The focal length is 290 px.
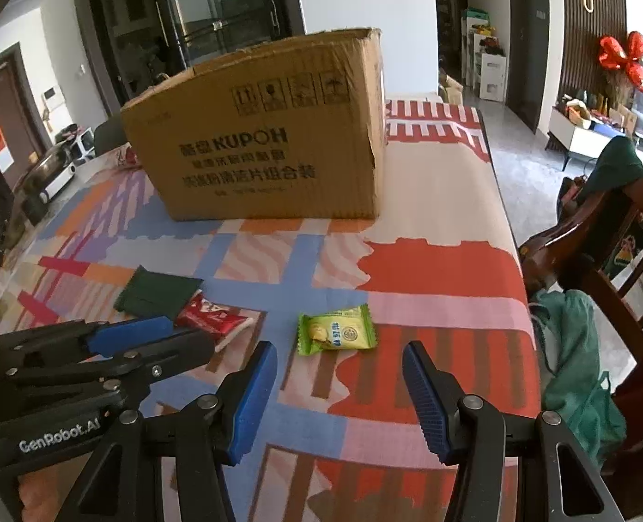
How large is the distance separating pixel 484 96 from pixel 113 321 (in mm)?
3651

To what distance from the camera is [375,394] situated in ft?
0.465

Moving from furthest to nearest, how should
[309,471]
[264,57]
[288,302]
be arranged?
1. [288,302]
2. [264,57]
3. [309,471]

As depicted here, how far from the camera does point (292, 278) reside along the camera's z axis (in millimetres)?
210

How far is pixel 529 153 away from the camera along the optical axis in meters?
1.601

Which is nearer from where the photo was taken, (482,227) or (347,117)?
(347,117)

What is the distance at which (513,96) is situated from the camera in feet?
7.230

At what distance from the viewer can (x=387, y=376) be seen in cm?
14.7

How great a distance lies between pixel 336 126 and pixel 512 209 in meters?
1.463

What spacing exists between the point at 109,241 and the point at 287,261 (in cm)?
28.1

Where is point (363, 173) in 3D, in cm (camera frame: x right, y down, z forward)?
(3.0, -6.4, 20.0)

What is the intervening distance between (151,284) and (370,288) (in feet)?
0.616

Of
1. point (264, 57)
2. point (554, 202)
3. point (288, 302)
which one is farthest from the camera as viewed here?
point (554, 202)

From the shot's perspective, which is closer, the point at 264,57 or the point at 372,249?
the point at 264,57

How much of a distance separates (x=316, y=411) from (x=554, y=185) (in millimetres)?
1976

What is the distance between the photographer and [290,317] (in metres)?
0.186

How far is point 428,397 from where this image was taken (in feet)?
0.262

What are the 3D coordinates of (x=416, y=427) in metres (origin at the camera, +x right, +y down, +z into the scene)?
(0.049, 0.087, 0.124)

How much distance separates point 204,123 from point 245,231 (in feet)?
0.352

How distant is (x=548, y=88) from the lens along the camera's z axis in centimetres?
141.1

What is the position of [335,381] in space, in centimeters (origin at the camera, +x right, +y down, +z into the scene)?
(0.7, 6.8, 15.2)

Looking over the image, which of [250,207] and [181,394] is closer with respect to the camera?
[181,394]

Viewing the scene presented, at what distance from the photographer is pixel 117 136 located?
0.813 meters
